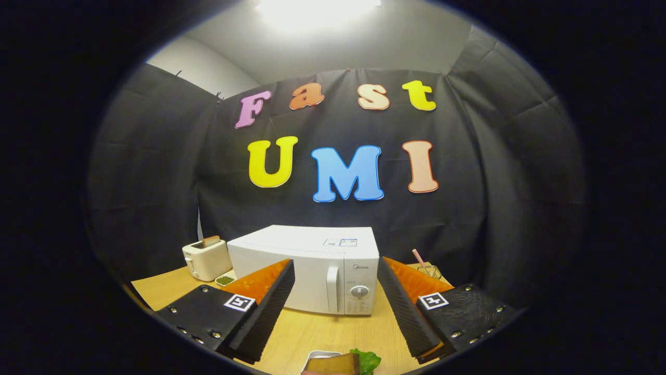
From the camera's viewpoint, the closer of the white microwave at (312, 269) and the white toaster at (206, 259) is the white microwave.
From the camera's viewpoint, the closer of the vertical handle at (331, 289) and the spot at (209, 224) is the vertical handle at (331, 289).
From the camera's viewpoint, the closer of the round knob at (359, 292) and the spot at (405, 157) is the round knob at (359, 292).
